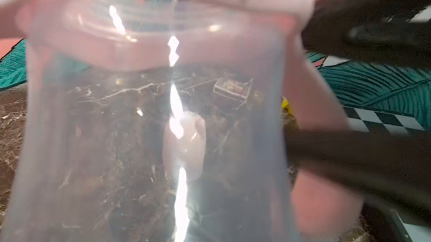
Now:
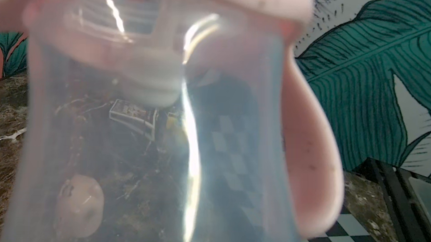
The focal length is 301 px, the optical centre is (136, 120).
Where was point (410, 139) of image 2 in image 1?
out of view
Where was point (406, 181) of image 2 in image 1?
out of view
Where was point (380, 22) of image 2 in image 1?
out of view
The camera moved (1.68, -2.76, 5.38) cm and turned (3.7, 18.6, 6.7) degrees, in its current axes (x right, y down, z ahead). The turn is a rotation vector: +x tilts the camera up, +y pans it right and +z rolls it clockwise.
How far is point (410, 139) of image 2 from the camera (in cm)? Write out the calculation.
Same point in image 1: out of view, so can't triangulate
Depth ~ 55.6 cm
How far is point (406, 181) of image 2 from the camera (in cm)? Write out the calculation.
Same point in image 1: out of view, so can't triangulate
Depth ~ 54.7 cm
